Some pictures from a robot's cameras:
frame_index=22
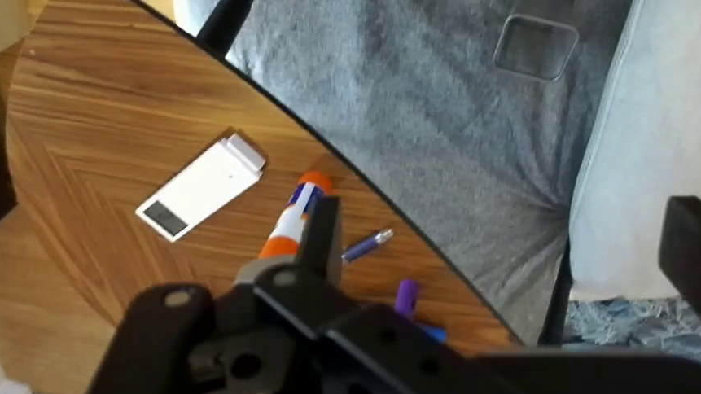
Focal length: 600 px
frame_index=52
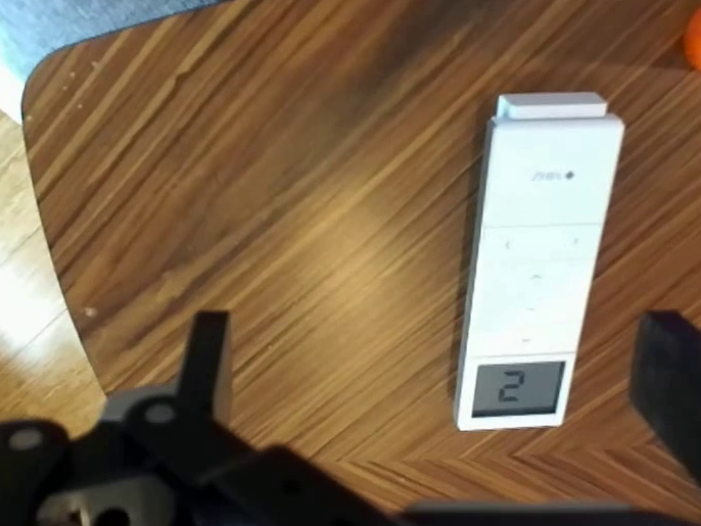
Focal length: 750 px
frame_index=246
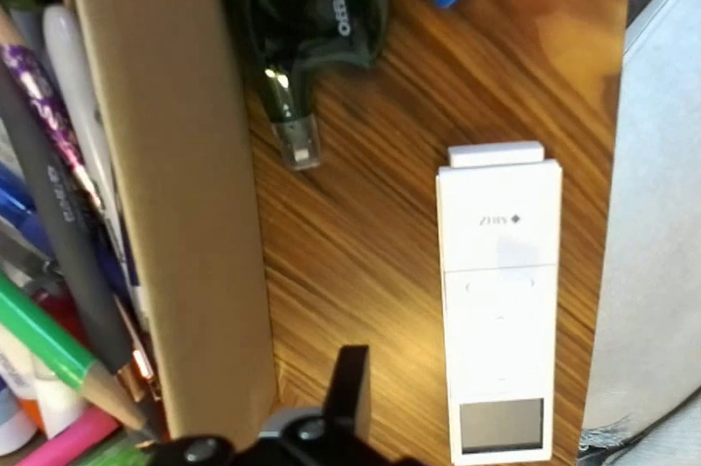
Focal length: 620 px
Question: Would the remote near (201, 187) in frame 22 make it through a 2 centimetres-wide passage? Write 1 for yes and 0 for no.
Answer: 0

